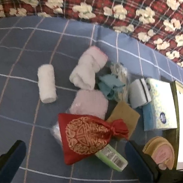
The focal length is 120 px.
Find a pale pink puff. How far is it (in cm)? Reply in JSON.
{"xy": [90, 104], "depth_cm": 23.0}
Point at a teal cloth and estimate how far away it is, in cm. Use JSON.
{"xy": [110, 86], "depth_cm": 22.8}
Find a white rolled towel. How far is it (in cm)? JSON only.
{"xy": [47, 84], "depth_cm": 23.2}
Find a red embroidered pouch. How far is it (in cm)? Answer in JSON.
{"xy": [88, 136], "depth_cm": 17.2}
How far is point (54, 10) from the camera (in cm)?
30.0
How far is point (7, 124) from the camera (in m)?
0.22
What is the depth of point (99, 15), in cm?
30.0
